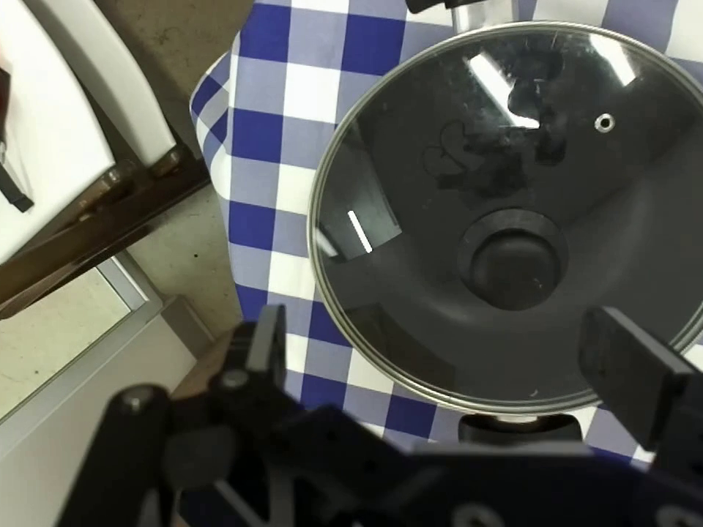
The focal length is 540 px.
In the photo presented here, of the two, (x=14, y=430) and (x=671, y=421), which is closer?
(x=671, y=421)

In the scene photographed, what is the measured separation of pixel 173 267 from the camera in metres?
1.451

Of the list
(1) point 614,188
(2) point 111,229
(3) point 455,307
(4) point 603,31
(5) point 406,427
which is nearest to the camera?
(4) point 603,31

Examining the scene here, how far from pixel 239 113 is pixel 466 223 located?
8.99 inches

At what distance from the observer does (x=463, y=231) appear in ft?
1.068

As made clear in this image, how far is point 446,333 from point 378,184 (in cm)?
11.5

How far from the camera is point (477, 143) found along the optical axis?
0.308 meters

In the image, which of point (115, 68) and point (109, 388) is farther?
point (109, 388)

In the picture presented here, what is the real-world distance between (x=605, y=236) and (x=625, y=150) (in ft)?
0.162

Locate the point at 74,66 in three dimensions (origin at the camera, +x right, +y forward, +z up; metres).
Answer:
(-0.422, 0.803, 0.301)

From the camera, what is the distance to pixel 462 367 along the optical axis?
0.372m

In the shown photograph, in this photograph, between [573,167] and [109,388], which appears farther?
[109,388]

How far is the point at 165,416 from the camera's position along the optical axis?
10.2 cm

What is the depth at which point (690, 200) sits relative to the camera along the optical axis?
0.983 feet

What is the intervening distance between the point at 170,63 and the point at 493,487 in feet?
4.311

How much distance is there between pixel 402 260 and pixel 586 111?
0.135 m

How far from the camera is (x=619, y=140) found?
293 millimetres

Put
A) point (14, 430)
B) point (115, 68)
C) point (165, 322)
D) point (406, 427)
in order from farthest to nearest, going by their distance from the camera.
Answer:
1. point (165, 322)
2. point (14, 430)
3. point (115, 68)
4. point (406, 427)

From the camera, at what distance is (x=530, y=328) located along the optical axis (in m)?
0.358

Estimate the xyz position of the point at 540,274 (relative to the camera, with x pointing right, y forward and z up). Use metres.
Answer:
(0.097, 0.281, -0.005)

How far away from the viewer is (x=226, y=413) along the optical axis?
10.7 cm

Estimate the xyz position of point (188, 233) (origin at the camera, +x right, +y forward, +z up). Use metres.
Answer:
(-0.430, 1.401, 0.078)

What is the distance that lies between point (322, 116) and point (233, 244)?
148mm
